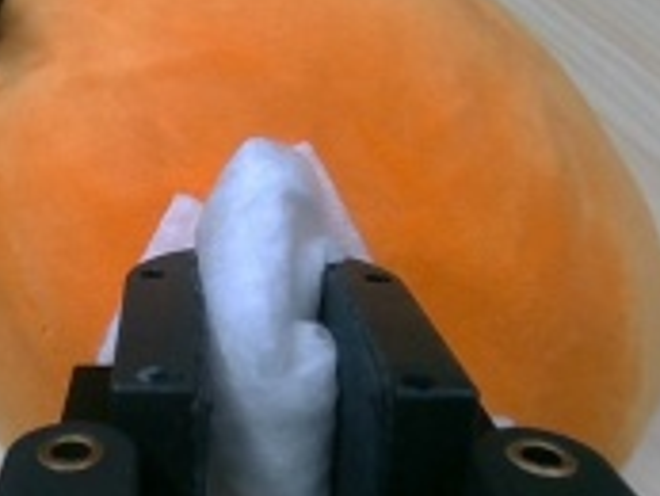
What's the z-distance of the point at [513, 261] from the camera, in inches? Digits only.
4
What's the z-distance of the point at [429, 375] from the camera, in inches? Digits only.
3
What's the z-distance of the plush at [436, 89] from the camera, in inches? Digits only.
4
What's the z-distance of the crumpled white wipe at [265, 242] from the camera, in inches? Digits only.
4
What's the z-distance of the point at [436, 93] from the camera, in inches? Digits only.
4
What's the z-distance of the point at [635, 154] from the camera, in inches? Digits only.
10
